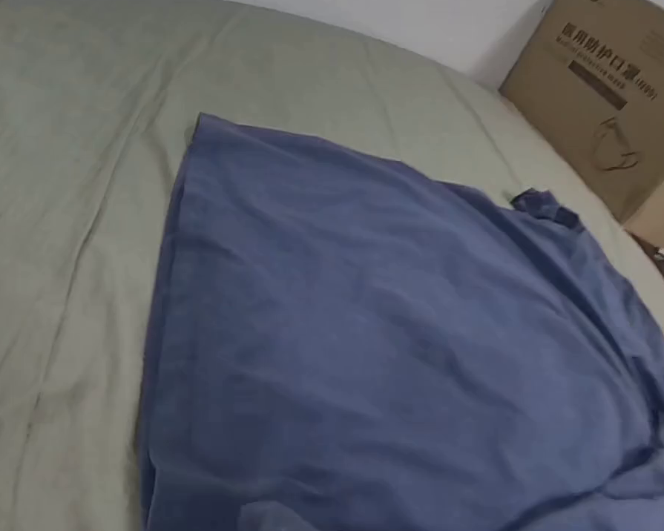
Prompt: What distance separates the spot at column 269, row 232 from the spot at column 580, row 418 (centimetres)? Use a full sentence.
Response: Measured point to point, the spot at column 269, row 232 and the spot at column 580, row 418 are 28.0 centimetres apart.

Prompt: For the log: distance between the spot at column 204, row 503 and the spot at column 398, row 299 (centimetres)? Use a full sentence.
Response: The distance from the spot at column 204, row 503 to the spot at column 398, row 299 is 19.0 centimetres.

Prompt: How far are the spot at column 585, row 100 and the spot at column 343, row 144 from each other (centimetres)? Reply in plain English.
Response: Straight-line distance, the spot at column 585, row 100 to the spot at column 343, row 144: 83.3 centimetres.

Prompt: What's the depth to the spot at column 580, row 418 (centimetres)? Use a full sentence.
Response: The image puts the spot at column 580, row 418 at a depth of 28.9 centimetres.

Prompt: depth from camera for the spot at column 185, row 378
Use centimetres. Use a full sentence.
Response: The depth of the spot at column 185, row 378 is 19.6 centimetres.

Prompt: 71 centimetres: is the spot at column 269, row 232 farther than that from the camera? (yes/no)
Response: No.

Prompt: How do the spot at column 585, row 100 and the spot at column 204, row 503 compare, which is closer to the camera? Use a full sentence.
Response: When the spot at column 585, row 100 and the spot at column 204, row 503 are compared by distance to the camera, the closer is the spot at column 204, row 503.

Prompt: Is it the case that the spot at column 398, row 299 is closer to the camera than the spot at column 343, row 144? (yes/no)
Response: Yes.

